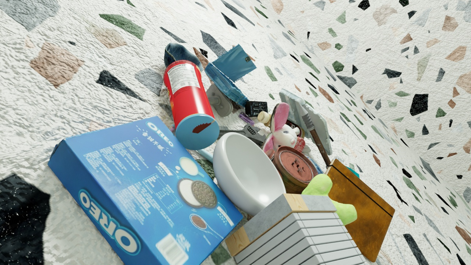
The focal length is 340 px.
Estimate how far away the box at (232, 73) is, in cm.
89.1
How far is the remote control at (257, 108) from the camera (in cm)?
99.9
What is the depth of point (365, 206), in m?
0.877
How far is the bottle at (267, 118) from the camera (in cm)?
100.4
